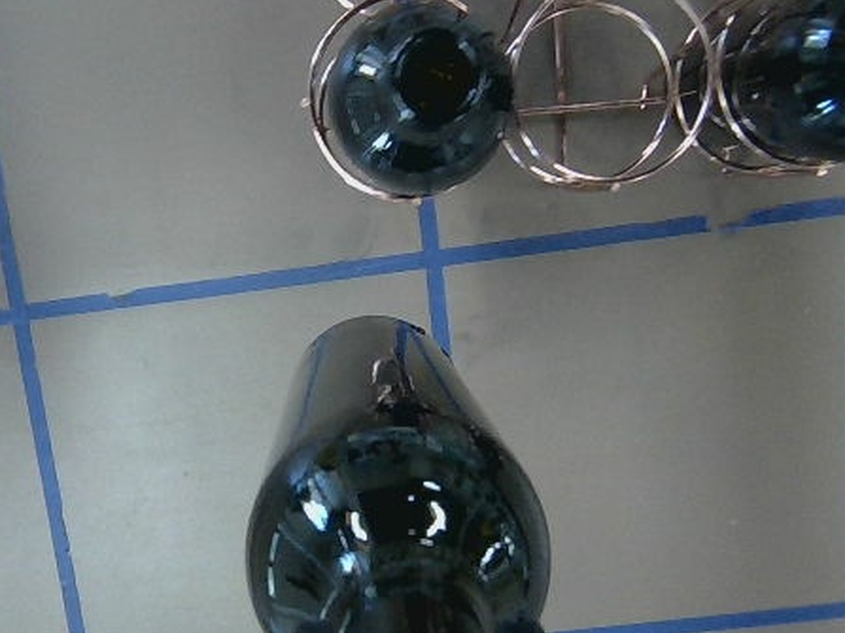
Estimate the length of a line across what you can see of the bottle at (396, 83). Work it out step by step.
True span ≈ 6.7 cm
Endpoints: (345, 44), (488, 155)
Apparent span = √((488 − 345)² + (155 − 44)²) = 181 px
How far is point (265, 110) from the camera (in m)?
0.49
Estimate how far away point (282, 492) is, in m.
0.20
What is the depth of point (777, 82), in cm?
33.4
